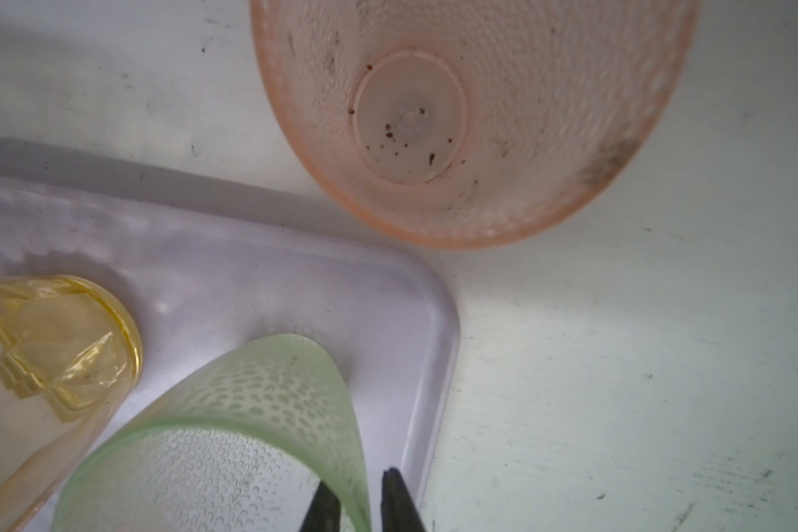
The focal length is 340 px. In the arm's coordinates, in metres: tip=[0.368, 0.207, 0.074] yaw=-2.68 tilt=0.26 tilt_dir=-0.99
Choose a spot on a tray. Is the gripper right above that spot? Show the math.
Tray: at (217, 282)
Where the gripper would land: (363, 487)
Offset right in the picture ≈ -0.063 m
Offset up in the picture ≈ 0.044 m
Picture right, in the arm's axes = (cos(yaw), sin(yaw)) = (cos(-2.68), sin(-2.68)) = (-0.895, -0.445)
Picture up, in the arm's axes = (-sin(yaw), cos(yaw)) = (0.445, -0.895)
Move = offset right * picture right + offset up * picture up = -0.063 * (-0.895, -0.445) + 0.044 * (0.445, -0.895) = (0.076, -0.011) m
Target = tip + move = (0.368, 0.207) + (0.076, -0.011) = (0.444, 0.196) m
Distance to move = sqrt(0.076^2 + (-0.011)^2) = 0.077 m
Lined up (within 0.02 m)? 0.077 >= 0.02, so no
